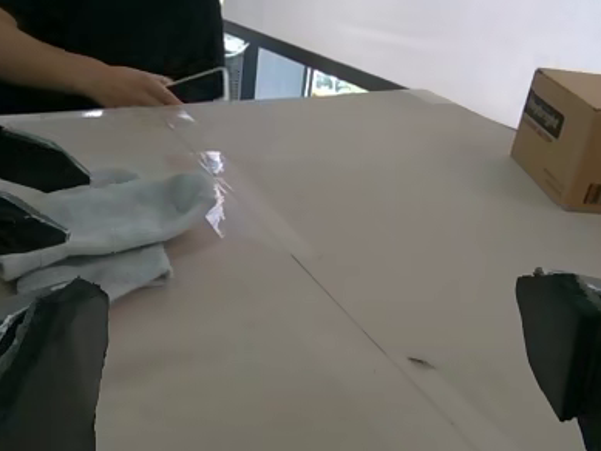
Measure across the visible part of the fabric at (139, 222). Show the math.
True size: about 15.4 cm
Opposite edges: (2, 278), (214, 192)
Apparent size = sqrt((214 - 2)^2 + (278 - 192)^2) = 229 px
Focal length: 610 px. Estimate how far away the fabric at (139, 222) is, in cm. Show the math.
Distance = focal length * true size / apparent size = 610 * 15.4 / 229 = 41.0 cm
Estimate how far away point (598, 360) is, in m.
0.082
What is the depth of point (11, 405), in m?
0.064
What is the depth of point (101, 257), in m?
0.371
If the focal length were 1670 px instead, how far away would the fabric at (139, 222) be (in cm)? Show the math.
Distance = focal length * true size / apparent size = 1670 * 15.4 / 229 = 112.3 cm
